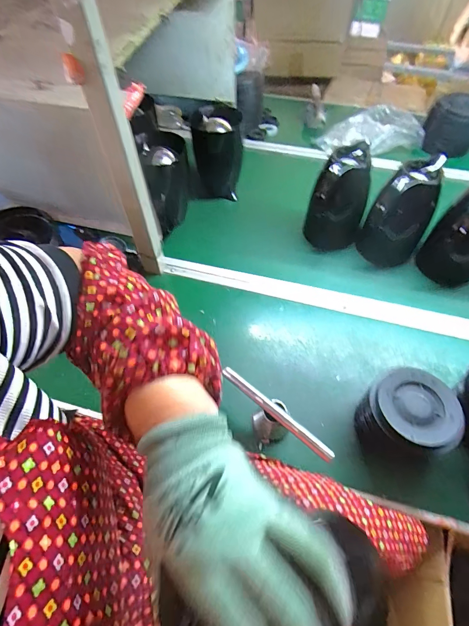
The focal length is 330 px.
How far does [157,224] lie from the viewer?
66.9cm

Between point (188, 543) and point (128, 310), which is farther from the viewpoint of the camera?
point (128, 310)

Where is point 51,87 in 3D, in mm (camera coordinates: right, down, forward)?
(-288, -354, 518)

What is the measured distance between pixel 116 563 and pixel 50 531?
84 millimetres

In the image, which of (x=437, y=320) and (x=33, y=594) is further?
(x=437, y=320)

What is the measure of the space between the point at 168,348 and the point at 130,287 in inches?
3.20

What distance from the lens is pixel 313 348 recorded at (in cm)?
63.0

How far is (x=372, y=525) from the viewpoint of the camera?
1.300 feet

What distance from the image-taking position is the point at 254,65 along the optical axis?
4.585 feet

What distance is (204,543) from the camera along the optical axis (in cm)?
17.4

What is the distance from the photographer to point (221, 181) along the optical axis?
854 millimetres

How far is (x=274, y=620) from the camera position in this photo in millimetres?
151

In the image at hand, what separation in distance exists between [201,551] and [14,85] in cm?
73.5

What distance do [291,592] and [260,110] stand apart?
4.166 ft

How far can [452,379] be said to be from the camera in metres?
0.597

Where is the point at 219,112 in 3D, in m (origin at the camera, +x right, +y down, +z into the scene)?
(-0.036, -0.492, 0.807)

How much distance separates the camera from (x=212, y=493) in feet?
0.643

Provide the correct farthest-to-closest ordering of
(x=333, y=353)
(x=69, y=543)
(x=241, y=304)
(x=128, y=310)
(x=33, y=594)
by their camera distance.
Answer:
(x=241, y=304), (x=333, y=353), (x=128, y=310), (x=69, y=543), (x=33, y=594)

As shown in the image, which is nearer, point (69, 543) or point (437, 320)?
point (69, 543)

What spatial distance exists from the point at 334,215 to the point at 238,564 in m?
0.720

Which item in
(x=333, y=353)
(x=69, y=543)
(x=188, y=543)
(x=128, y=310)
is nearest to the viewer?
(x=188, y=543)

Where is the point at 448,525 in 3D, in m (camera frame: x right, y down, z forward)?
(0.306, 0.304, 0.471)
